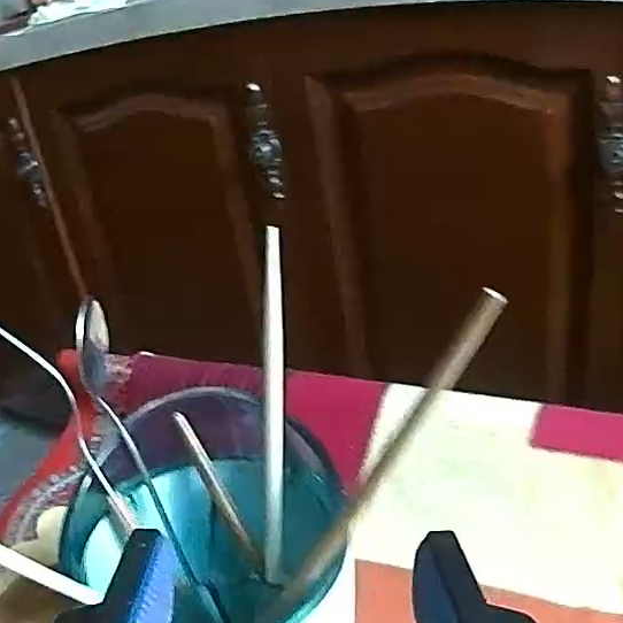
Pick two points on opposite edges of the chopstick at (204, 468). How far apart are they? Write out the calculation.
True size ~ 8.2 cm
Endpoints: (175, 411), (259, 572)
Size in pixels = sqrt((259 - 175)**2 + (572 - 411)**2) = 182 px
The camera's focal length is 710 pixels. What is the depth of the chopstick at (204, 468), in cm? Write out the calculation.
Distance = focal length * true size / size in pixels = 710 * 8.2 / 182 = 32.0 cm
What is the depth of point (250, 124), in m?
0.800
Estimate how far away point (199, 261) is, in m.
0.963
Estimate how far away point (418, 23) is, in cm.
64.4
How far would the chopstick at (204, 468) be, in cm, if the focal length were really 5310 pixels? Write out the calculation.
Distance = focal length * true size / size in pixels = 5310 * 8.2 / 182 = 239.2 cm
